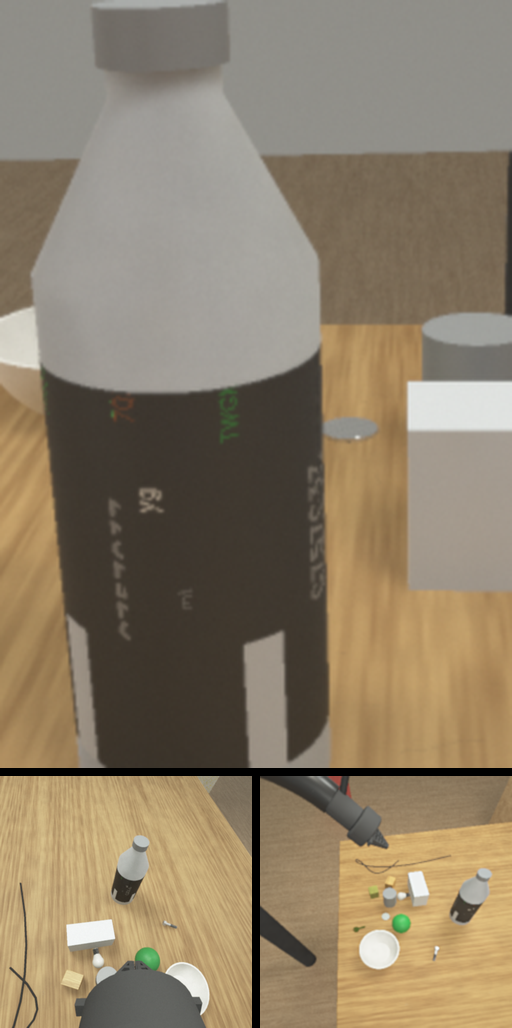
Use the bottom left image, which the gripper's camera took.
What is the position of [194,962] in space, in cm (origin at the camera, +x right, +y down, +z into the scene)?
(17.5, 15.5, 42.6)

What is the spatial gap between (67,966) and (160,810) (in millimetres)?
688

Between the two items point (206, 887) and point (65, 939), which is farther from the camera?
point (206, 887)

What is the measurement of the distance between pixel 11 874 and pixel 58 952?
244mm

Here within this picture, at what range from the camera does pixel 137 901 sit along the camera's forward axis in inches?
18.78

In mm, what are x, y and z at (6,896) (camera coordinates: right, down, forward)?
(-290, -14, 410)

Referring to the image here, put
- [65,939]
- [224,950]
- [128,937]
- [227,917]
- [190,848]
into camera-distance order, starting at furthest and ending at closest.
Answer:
[190,848]
[227,917]
[224,950]
[128,937]
[65,939]

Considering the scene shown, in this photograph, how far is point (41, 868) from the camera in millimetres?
464

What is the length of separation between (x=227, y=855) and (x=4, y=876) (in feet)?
2.475

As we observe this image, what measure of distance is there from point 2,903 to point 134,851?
13.19 inches

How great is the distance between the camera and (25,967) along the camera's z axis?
345 mm

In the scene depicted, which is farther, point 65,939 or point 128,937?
point 128,937

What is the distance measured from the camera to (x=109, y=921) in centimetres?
37.2

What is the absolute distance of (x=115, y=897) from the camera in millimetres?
444

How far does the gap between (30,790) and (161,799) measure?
522 millimetres

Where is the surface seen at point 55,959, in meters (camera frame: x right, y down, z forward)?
(-0.154, 0.125, 0.366)

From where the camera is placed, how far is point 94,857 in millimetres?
521

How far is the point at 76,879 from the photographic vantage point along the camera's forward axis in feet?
1.543

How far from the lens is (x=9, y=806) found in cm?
55.0

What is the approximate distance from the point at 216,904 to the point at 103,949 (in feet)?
1.234

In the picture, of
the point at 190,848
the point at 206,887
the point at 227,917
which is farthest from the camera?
the point at 190,848

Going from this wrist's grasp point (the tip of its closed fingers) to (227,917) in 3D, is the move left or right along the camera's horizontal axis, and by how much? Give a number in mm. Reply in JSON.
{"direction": "right", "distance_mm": 305}

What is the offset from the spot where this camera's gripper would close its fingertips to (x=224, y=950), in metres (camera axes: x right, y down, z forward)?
(0.260, 0.074, 0.296)

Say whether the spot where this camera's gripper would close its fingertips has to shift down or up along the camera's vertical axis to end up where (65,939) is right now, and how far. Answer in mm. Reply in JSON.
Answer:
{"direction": "down", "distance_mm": 28}

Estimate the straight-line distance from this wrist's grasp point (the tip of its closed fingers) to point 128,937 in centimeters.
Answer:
26.1

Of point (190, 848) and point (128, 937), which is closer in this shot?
point (128, 937)

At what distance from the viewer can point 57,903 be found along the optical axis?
426mm
